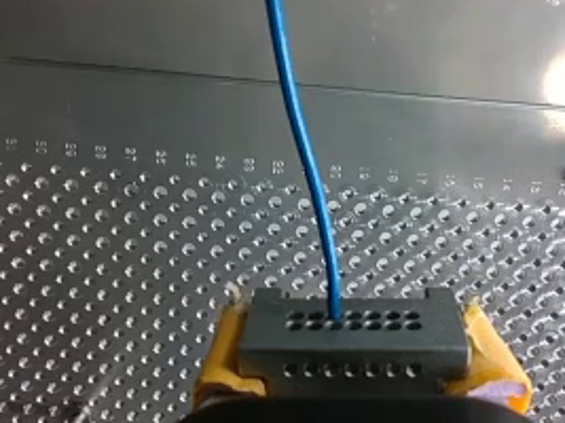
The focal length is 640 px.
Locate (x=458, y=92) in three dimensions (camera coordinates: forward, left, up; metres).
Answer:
(0.418, -0.116, 0.079)

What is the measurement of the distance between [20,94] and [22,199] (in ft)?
0.237

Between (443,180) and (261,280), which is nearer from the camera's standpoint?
(443,180)

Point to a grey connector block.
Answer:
(354, 324)

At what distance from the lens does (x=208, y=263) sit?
0.465 metres

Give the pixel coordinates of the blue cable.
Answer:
(299,123)

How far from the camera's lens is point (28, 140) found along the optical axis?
17.74 inches

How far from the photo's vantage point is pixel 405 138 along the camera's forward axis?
1.406 ft

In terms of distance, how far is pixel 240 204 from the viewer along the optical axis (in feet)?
1.477

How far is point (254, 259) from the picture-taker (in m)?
0.461

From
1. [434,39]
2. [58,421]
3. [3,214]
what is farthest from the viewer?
[58,421]

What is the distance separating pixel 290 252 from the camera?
45.7 centimetres

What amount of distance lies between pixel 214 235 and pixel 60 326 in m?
0.138

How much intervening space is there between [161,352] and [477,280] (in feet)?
0.791

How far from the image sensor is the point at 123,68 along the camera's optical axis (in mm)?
433

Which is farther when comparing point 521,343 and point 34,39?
point 521,343

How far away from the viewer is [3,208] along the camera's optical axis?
0.465 m

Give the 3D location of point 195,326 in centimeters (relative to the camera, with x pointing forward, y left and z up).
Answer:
(47.8, 6.4, -8.6)

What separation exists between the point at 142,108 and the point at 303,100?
107 mm
